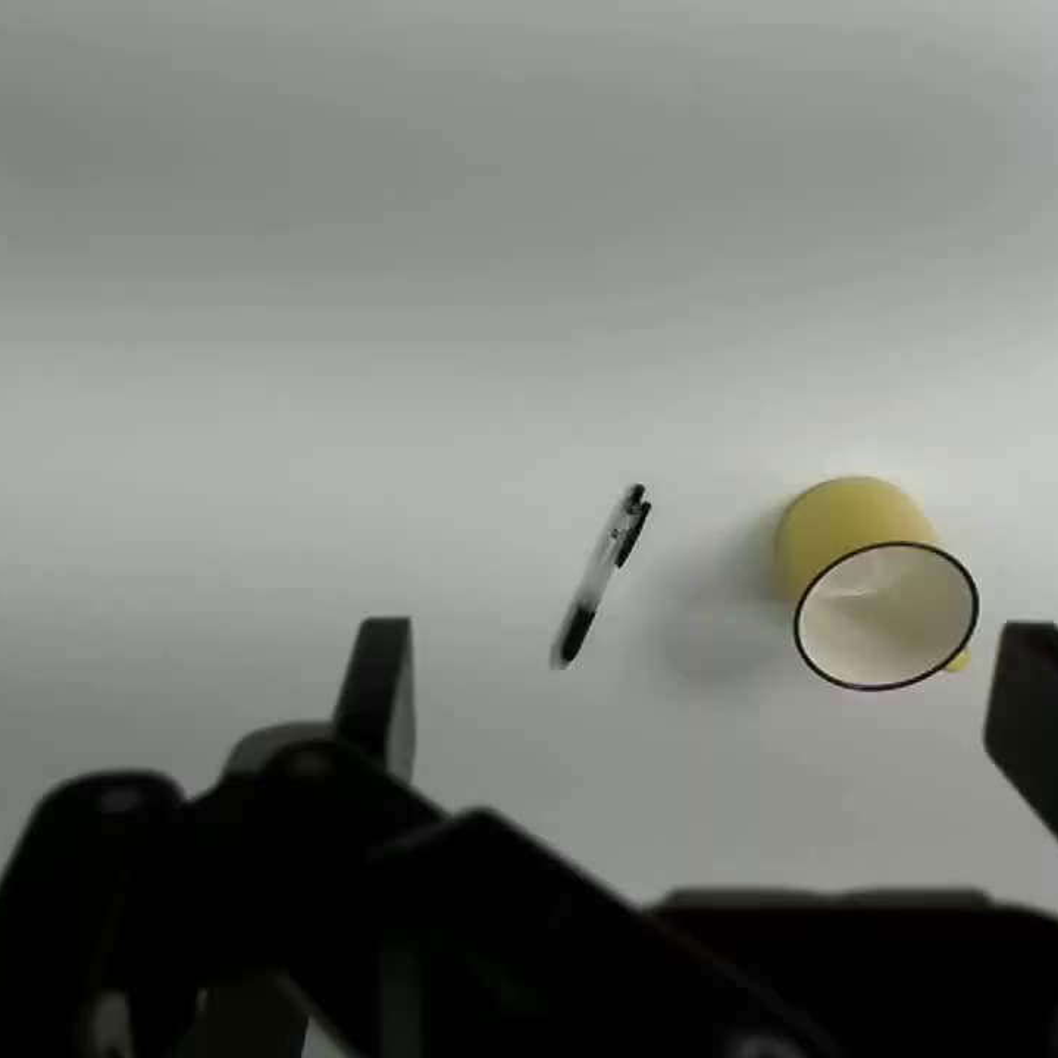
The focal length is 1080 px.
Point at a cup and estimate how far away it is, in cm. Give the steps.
Position in the image: (883, 589)
Edges: (852, 476), (903, 684)
Size in the image = sqrt((903 - 852)^2 + (684 - 476)^2) = 214 px
Real size ≈ 11.9 cm
Distance from the camera = focal length * real size / size in the image = 1080 * 11.9 / 214 = 60.1 cm
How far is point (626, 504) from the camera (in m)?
0.64
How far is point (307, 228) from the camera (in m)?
0.56
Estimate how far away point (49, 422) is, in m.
0.62
